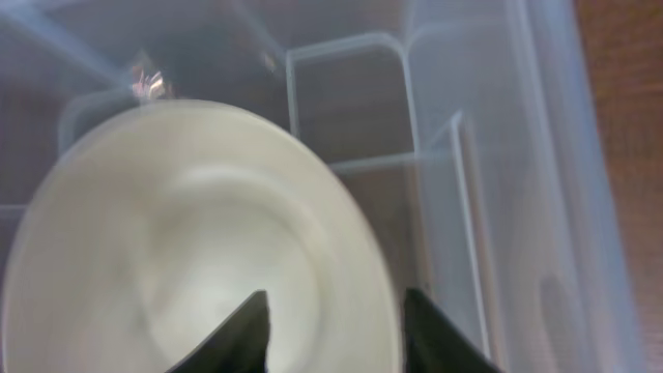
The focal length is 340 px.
By my estimate, the spot at pixel <542, 271> is 0.17 m from the camera.
In this image, the depth of the spot at pixel <284, 85> is roughly 0.21 m.
In camera coordinates, the spot at pixel <511, 51> has a depth of 0.18 m.
Measured from the camera, the farther of the spot at pixel <84, 111> and the spot at pixel <502, 176> is the spot at pixel <84, 111>.
The estimated depth of the spot at pixel <338, 78> from the camera is 0.20 m.
